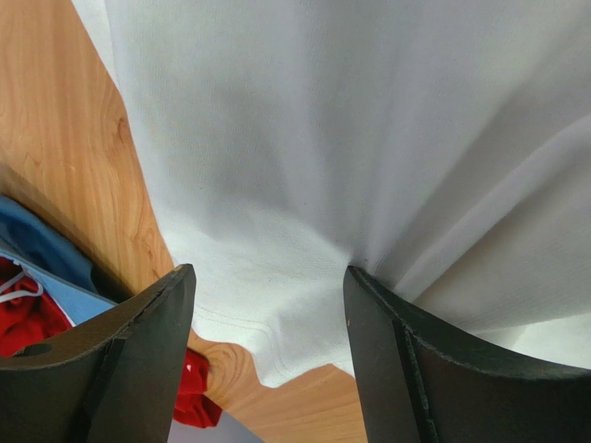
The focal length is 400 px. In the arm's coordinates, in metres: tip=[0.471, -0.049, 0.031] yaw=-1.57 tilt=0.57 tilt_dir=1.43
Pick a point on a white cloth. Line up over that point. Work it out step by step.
White cloth: pixel (412, 139)
Where the gripper would land: (288, 254)
Error right in the picture: about 0.032 m
Error up in the picture: about 0.062 m
Picture right, in the arm's axes = (cos(yaw), sin(yaw)) = (cos(-1.57), sin(-1.57)) = (0.001, -1.000)
Picture up, in the arm's axes = (-sin(yaw), cos(yaw)) = (1.000, 0.001)
Move = error right * picture right + error up * picture up = 0.032 * (0.001, -1.000) + 0.062 * (1.000, 0.001) = (0.062, -0.032) m
Target = tip + move = (0.471, -0.049) + (0.062, -0.032) = (0.533, -0.081) m
Length of the move = sqrt(0.062^2 + (-0.032)^2) = 0.070 m
Lined up before the move (within 0.02 m)? 0.070 >= 0.02, so no
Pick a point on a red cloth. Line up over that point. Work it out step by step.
Red cloth: pixel (196, 411)
Where the gripper would land: (288, 254)
Error right in the picture: about -0.086 m
Error up in the picture: about -0.285 m
Picture right, in the arm's axes = (cos(yaw), sin(yaw)) = (cos(-1.57), sin(-1.57)) = (0.001, -1.000)
Picture up, in the arm's axes = (-sin(yaw), cos(yaw)) = (1.000, 0.001)
Move = error right * picture right + error up * picture up = -0.086 * (0.001, -1.000) + (-0.285) * (1.000, 0.001) = (-0.285, 0.086) m
Target = tip + move = (0.471, -0.049) + (-0.285, 0.086) = (0.186, 0.037) m
Length of the move = sqrt((-0.285)^2 + 0.086^2) = 0.298 m
Lined up before the move (within 0.02 m)? 0.298 >= 0.02, so no
